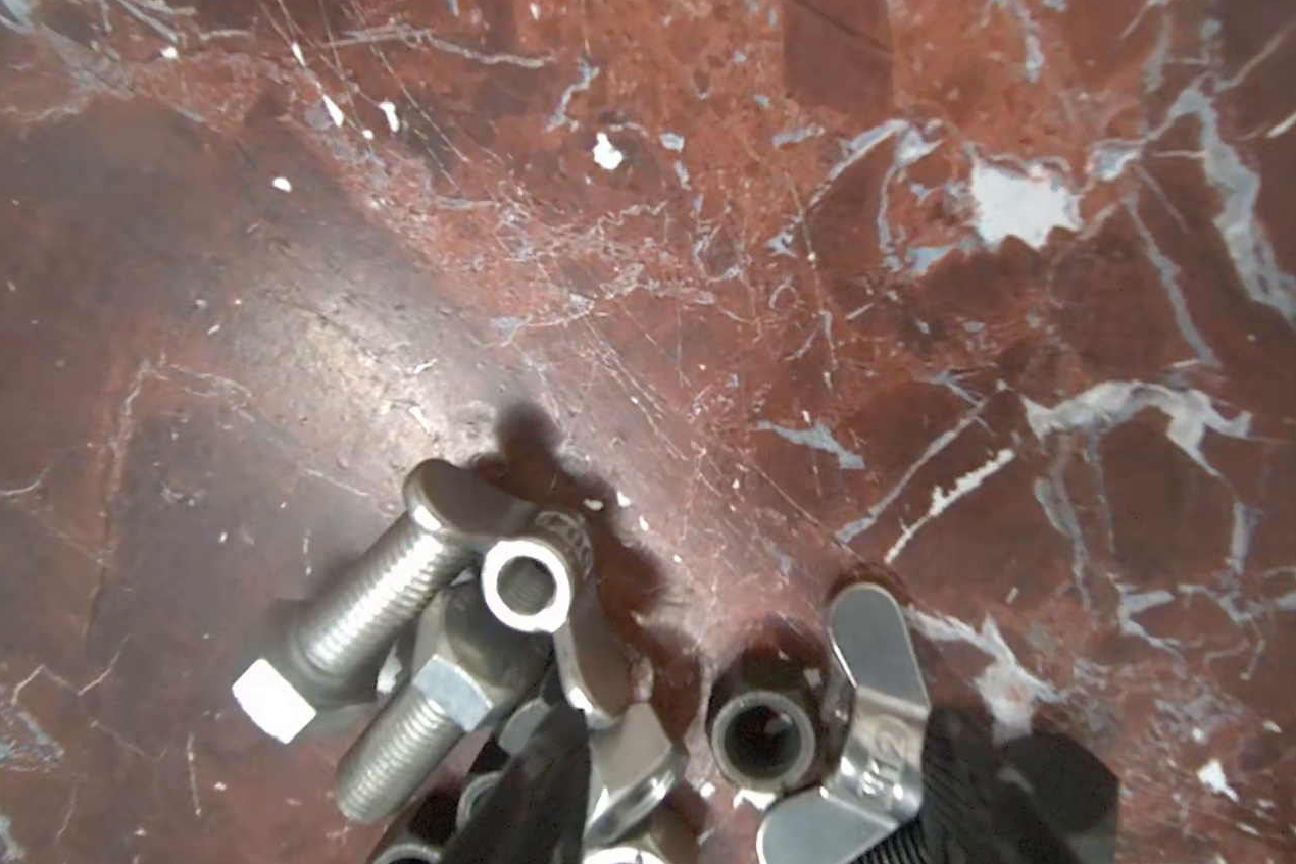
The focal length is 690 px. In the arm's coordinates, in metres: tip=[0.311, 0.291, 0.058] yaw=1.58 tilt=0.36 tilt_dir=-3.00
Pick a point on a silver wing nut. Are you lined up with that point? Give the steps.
Silver wing nut: pixel (862, 735)
Where the gripper would land: (765, 581)
Error right in the picture ≈ 0.019 m
Error up in the picture ≈ -0.022 m
Picture right, in the arm's axes = (cos(yaw), sin(yaw)) = (cos(1.58), sin(1.58)) = (-0.009, 1.000)
Picture up, in the arm's axes = (-sin(yaw), cos(yaw)) = (-1.000, -0.009)
Move = error right · picture right + error up · picture up = 0.019 · (-0.009, 1.000) + (-0.022) · (-1.000, -0.009) = (0.022, 0.019) m
New position = tip + move = (0.311, 0.291) + (0.022, 0.019) = (0.333, 0.310) m
Distance to move = √(0.022² + 0.019²) = 0.029 m
Lined up (within 0.02 m)? 0.029 ≥ 0.02, so no
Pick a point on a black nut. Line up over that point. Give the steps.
Black nut: pixel (763, 746)
Where the gripper would land: (765, 581)
Error right in the picture ≈ 0.001 m
Error up in the picture ≈ -0.029 m
Picture right, in the arm's axes = (cos(yaw), sin(yaw)) = (cos(1.58), sin(1.58)) = (-0.009, 1.000)
Picture up, in the arm's axes = (-sin(yaw), cos(yaw)) = (-1.000, -0.009)
Move = error right · picture right + error up · picture up = 0.001 · (-0.009, 1.000) + (-0.029) · (-1.000, -0.009) = (0.029, 0.001) m
New position = tip + move = (0.311, 0.291) + (0.029, 0.001) = (0.340, 0.292) m
Distance to move = √(0.029² + 0.001²) = 0.029 m
Lined up to begin with (within 0.02 m)? 0.029 ≥ 0.02, so no
